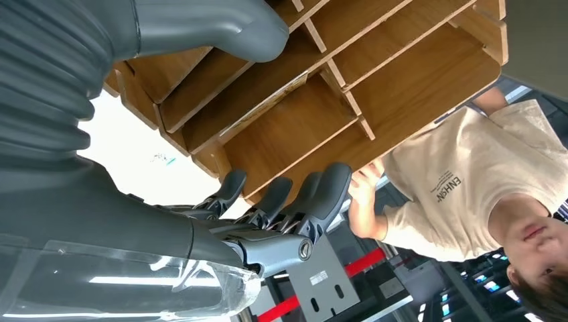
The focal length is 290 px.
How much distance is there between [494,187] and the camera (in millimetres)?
769

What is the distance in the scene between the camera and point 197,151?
17.0 cm

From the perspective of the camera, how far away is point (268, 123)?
0.211 m

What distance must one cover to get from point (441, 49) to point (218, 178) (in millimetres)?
178

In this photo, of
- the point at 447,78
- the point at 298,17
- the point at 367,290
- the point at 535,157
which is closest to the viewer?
the point at 298,17

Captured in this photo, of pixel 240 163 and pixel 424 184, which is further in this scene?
pixel 424 184

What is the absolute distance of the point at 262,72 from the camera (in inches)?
6.45

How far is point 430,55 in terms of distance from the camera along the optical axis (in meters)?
0.203

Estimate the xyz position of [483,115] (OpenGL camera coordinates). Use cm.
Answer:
(59.8, 14.8, -85.1)

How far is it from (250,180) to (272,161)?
21mm

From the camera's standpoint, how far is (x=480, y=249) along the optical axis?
2.533 ft

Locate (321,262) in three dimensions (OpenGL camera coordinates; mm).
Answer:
(141, -360, -1062)

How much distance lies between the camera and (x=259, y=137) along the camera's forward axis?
8.31 inches

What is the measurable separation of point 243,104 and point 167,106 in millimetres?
44

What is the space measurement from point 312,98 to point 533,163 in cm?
84.8

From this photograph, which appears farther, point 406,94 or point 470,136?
point 470,136

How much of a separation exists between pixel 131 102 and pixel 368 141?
150mm

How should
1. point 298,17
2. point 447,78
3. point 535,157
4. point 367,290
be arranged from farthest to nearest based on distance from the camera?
point 367,290 > point 535,157 > point 447,78 > point 298,17

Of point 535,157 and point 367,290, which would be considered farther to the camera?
point 367,290

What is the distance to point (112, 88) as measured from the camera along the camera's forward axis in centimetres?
13.9

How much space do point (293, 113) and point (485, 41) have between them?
5.24 inches

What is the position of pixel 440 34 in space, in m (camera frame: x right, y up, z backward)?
(0.112, 0.093, -0.204)

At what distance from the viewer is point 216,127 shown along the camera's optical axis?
6.50 inches
